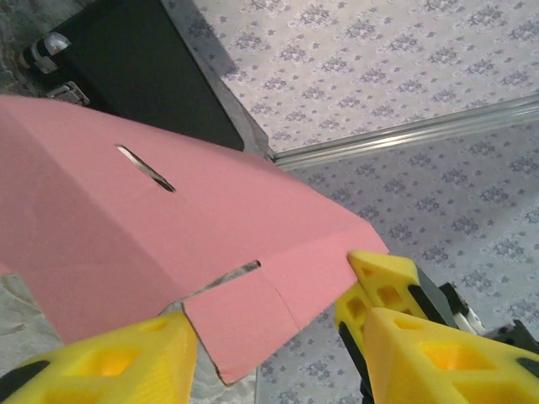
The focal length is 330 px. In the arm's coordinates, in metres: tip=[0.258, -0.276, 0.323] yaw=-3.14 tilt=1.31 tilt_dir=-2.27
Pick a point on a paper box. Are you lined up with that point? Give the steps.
Paper box: at (107, 241)
Going straight down, the gripper lands at: (251, 327)
Offset right in the image ≈ -0.021 m
Offset up in the image ≈ 0.024 m
Image right, in the arm's axes = (cos(yaw), sin(yaw)) = (cos(-3.14), sin(-3.14)) = (-1.000, -0.002)
Image up, in the arm's axes = (-sin(yaw), cos(yaw)) = (0.002, -1.000)
Move = offset right × image right + offset up × image up = -0.021 × (-1.000, -0.002) + 0.024 × (0.002, -1.000) = (0.021, -0.024) m
Goal = tip + move = (0.258, -0.276) + (0.021, -0.024) = (0.279, -0.300) m
Length of the move = √(0.021² + (-0.024)²) = 0.032 m
Lined up (within 0.02 m)? 0.032 ≥ 0.02, so no
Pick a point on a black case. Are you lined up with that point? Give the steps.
Black case: at (119, 59)
Going straight down, the gripper lands at: (251, 327)
Offset right in the image ≈ 0.094 m, after correcting for the viewing angle (in raw pixels, the point is left of the landing spot)
Offset up in the image ≈ 0.285 m
Image right, in the arm's axes = (cos(yaw), sin(yaw)) = (cos(-3.14), sin(-3.14)) = (-1.000, -0.002)
Image up, in the arm's axes = (-sin(yaw), cos(yaw)) = (0.002, -1.000)
Move = offset right × image right + offset up × image up = 0.094 × (-1.000, -0.002) + 0.285 × (0.002, -1.000) = (-0.093, -0.285) m
Goal = tip + move = (0.258, -0.276) + (-0.093, -0.285) = (0.165, -0.561) m
Length of the move = √((-0.093)² + (-0.285)²) = 0.300 m
Lined up (within 0.02 m)? 0.300 ≥ 0.02, so no
